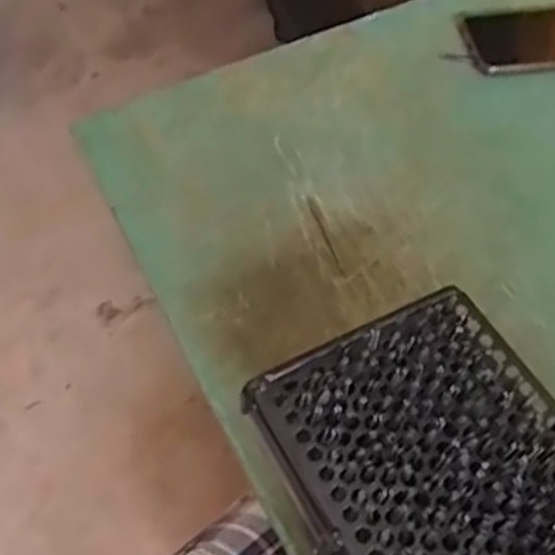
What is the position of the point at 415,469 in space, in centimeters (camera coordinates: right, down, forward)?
(7.1, 9.8, 39.9)

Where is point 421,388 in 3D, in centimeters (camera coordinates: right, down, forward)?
(7.8, 6.0, 42.2)

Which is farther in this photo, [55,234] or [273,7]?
[273,7]

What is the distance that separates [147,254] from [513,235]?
10.79 inches

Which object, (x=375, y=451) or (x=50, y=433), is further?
(x=50, y=433)

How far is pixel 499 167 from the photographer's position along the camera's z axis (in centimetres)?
62.4

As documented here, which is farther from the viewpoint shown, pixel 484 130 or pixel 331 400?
pixel 484 130

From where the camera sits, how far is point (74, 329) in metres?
1.212

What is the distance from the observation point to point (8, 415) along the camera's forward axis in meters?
1.146

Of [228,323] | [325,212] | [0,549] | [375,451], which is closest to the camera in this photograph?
[375,451]

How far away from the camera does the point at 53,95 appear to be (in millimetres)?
1566

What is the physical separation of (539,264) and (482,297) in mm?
58

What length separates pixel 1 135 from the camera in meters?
1.517

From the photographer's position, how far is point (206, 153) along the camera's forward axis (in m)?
0.602

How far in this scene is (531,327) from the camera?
53.6cm

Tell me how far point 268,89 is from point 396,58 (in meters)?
0.125

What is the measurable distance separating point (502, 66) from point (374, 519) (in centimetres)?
44.1

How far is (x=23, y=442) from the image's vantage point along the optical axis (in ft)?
3.721

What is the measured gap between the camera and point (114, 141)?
23.75 inches

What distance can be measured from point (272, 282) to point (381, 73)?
0.239 metres

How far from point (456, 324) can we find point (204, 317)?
174 mm

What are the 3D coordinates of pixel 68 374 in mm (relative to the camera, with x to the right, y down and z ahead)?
(-320, 148, 1179)

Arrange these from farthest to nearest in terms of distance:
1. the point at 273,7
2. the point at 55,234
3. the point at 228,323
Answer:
the point at 273,7 > the point at 55,234 > the point at 228,323
